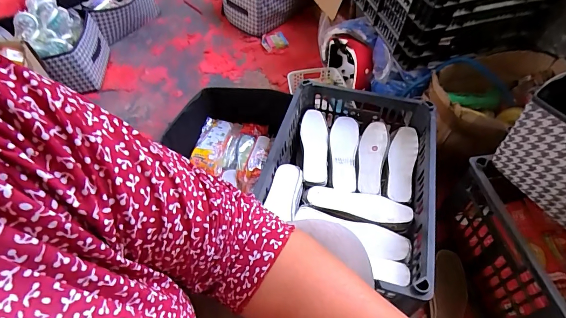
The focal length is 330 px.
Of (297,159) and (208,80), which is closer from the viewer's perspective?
(297,159)

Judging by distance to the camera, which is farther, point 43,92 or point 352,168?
point 352,168

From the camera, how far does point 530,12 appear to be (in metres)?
0.841

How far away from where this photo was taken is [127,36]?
163.4 cm

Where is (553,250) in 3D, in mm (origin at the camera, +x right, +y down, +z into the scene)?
(631, 214, 770)

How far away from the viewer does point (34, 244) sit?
174 millimetres

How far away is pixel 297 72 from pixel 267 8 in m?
0.513

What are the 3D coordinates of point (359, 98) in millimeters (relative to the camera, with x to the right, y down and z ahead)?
(196, -154, 845)

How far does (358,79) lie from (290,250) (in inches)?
38.25

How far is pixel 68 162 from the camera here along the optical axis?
0.183 metres

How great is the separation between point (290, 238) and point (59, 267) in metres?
0.188

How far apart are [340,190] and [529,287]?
0.388 m

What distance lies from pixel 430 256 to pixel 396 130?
39.3cm

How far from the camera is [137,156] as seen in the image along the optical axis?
23.1cm

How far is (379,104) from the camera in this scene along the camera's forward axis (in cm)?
84.9

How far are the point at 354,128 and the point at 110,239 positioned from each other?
752mm

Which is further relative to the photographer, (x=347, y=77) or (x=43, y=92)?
(x=347, y=77)

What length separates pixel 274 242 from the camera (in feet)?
1.019

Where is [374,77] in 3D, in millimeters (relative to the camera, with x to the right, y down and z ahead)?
(293, -258, 1053)

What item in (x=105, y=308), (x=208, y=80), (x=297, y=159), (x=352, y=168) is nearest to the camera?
(x=105, y=308)

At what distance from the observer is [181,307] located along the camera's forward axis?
0.282m

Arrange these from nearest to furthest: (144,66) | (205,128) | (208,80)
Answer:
(205,128) < (208,80) < (144,66)

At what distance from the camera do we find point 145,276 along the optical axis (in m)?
0.255
